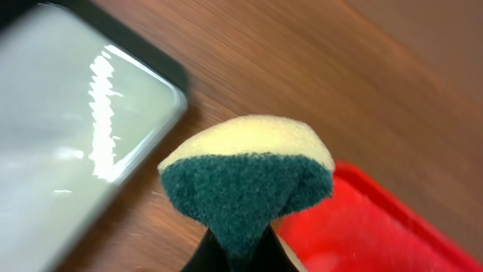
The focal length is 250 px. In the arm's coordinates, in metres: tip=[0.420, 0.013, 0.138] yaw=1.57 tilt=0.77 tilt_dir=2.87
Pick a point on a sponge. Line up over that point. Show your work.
Sponge: pixel (247, 172)
Spot straight below the gripper: (202, 213)
Error right in the image ≈ -0.008 m, ignoring height (the point only appears right of the landing spot because of the viewpoint)
Error up in the image ≈ 0.014 m
Image right, in the arm's axes = (cos(yaw), sin(yaw)) = (cos(1.57), sin(1.57)) = (0.001, 1.000)
Image up, in the arm's axes = (-sin(yaw), cos(yaw)) = (-1.000, 0.001)
Move = error right * image right + error up * image up = -0.008 * (0.001, 1.000) + 0.014 * (-1.000, 0.001) = (-0.014, -0.008) m
Target = tip + move = (0.420, 0.013) + (-0.014, -0.008) = (0.406, 0.005) m
Distance to move = sqrt((-0.014)^2 + (-0.008)^2) = 0.016 m
Lined up to begin with (within 0.02 m)? 0.016 < 0.02, so yes
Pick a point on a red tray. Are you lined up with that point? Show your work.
Red tray: pixel (359, 233)
Spot straight below the gripper: (202, 213)
Error right in the image ≈ 0.170 m
Error up in the image ≈ -0.022 m
Image right, in the arm's axes = (cos(yaw), sin(yaw)) = (cos(1.57), sin(1.57)) = (0.001, 1.000)
Image up, in the arm's axes = (-sin(yaw), cos(yaw)) = (-1.000, 0.001)
Move = error right * image right + error up * image up = 0.170 * (0.001, 1.000) + (-0.022) * (-1.000, 0.001) = (0.022, 0.170) m
Target = tip + move = (0.420, 0.013) + (0.022, 0.170) = (0.442, 0.183) m
Distance to move = sqrt(0.022^2 + 0.170^2) = 0.171 m
Lined up (within 0.02 m)? 0.171 >= 0.02, so no
